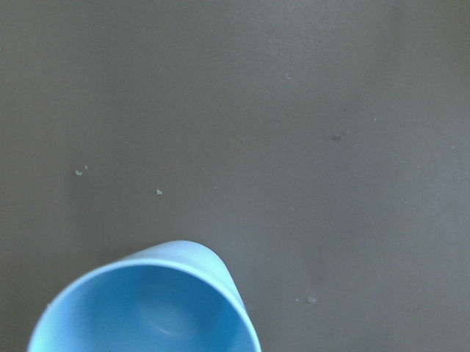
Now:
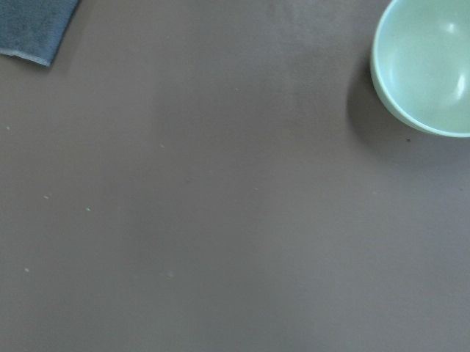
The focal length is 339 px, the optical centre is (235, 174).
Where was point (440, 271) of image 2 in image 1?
out of view
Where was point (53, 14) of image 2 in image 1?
out of view
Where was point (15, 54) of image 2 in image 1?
out of view
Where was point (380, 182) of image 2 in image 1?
out of view
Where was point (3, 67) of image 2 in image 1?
out of view
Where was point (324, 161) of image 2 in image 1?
out of view
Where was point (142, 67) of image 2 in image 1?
out of view
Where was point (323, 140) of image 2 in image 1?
out of view
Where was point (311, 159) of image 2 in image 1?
out of view
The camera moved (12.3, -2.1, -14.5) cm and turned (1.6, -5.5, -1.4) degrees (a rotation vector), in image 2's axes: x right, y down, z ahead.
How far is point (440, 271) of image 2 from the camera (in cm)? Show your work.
In image 1: out of view, so can't triangulate
Estimated depth ≈ 31.0 cm
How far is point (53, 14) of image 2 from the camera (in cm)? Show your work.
In image 1: out of view, so can't triangulate
Estimated depth ≈ 33.5 cm
